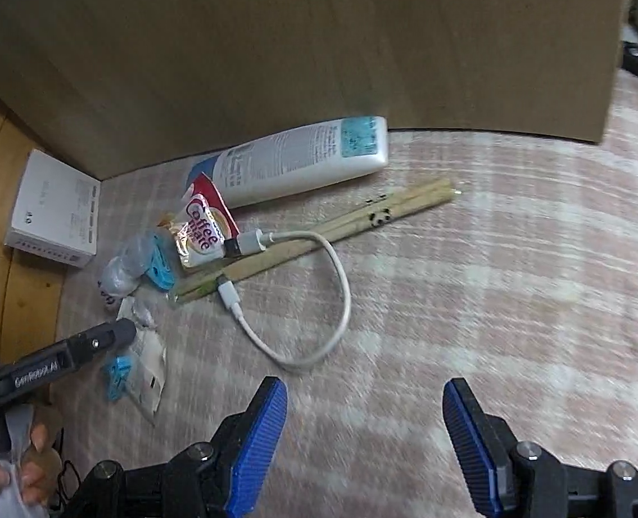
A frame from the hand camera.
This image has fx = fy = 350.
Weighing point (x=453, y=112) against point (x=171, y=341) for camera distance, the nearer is point (x=453, y=112).
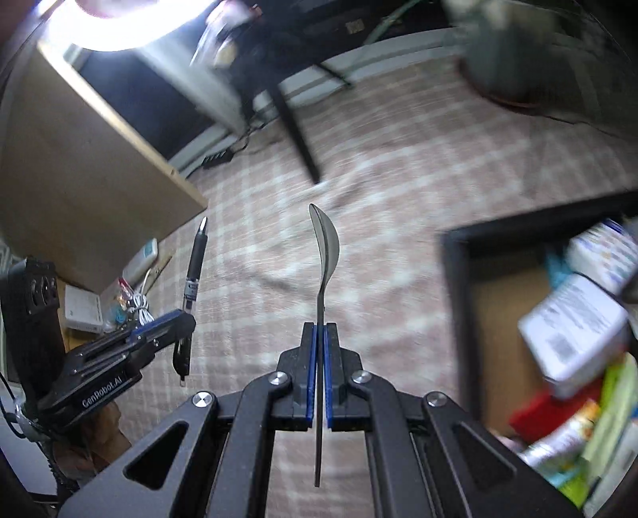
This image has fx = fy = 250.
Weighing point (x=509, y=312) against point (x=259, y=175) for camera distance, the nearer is point (x=509, y=312).
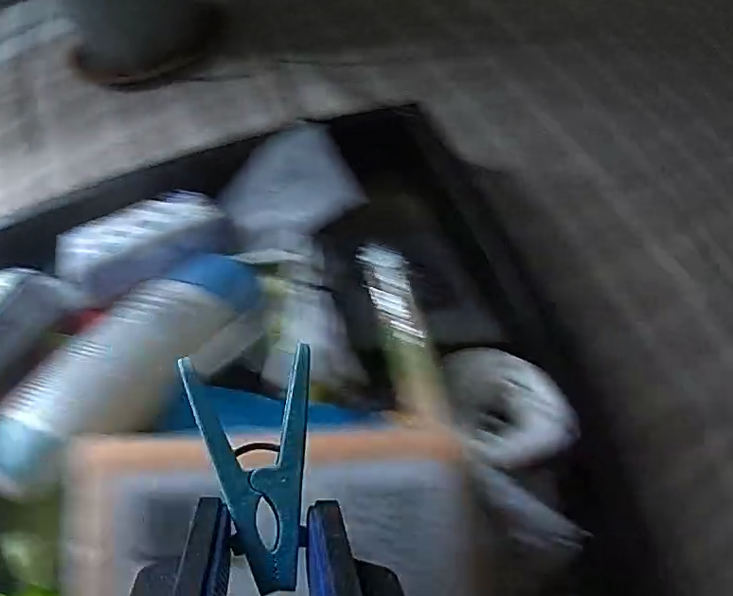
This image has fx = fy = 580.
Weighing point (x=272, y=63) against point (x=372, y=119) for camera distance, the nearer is point (x=372, y=119).
